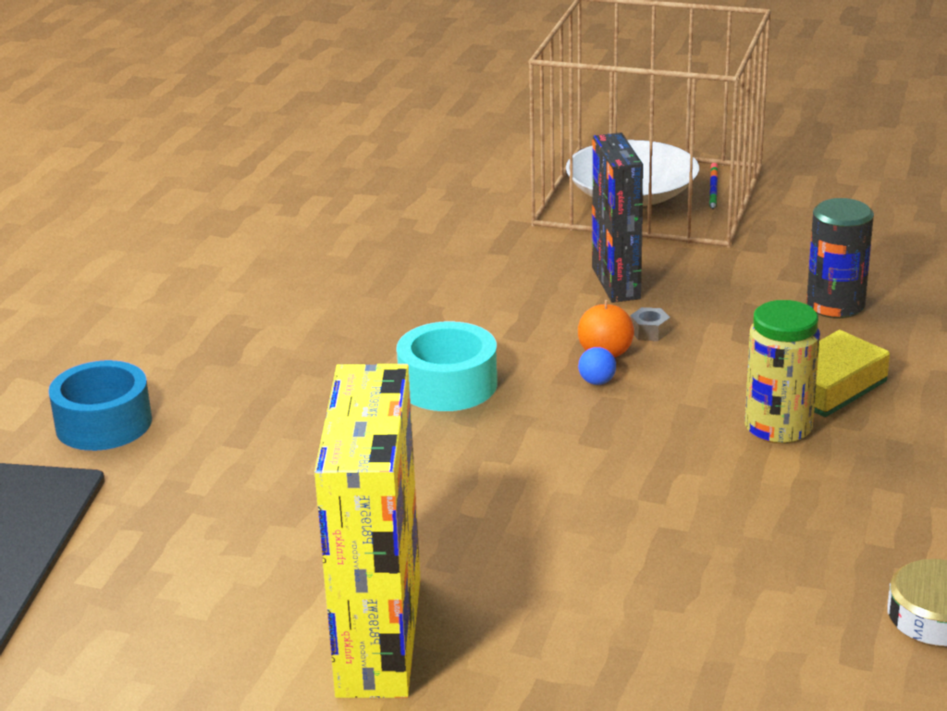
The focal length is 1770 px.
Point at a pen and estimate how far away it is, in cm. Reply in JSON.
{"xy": [713, 186], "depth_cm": 227.8}
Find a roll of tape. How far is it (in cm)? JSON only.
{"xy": [448, 365], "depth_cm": 183.2}
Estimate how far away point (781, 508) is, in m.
1.678
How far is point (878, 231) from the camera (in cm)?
217.3
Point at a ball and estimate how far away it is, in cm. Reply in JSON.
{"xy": [596, 366], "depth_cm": 185.6}
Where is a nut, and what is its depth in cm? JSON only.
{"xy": [650, 324], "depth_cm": 194.9}
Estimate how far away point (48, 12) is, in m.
2.968
